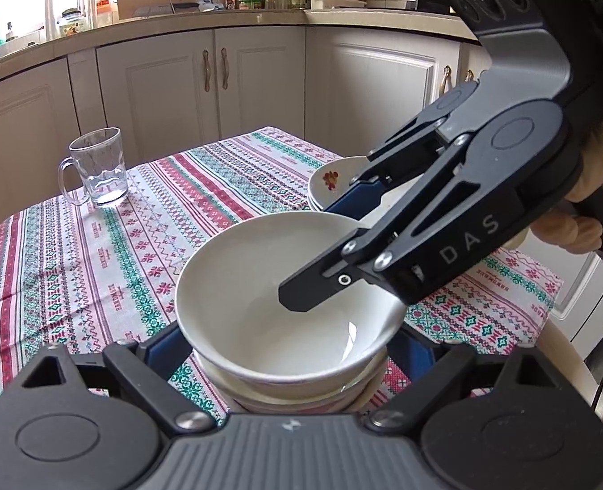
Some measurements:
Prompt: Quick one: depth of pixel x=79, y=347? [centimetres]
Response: It's roughly 23.4 centimetres from the lens.

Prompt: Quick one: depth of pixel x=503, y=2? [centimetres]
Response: It's roughly 8.8 centimetres from the lens.

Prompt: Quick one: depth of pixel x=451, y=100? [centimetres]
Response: It's roughly 16.0 centimetres from the lens.

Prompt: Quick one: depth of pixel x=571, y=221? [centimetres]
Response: It's roughly 11.0 centimetres from the lens.

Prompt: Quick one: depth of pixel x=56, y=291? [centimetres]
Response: It's roughly 28.6 centimetres from the lens.

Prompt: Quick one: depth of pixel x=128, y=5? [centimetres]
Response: It's roughly 94.9 centimetres from the lens.

